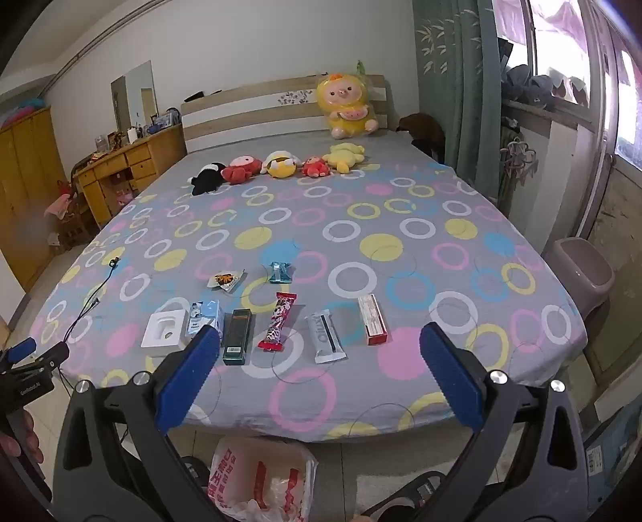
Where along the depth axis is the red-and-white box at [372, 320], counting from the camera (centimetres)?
40.9 cm or so.

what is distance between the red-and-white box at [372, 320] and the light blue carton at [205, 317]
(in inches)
Approximately 11.9 in.

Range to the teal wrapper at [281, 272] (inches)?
Close to 21.2 in.

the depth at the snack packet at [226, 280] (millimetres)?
About 530 mm from the camera.

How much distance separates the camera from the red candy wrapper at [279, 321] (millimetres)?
The red candy wrapper at [279, 321] sits about 421 mm away.

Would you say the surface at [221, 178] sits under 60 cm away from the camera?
No.

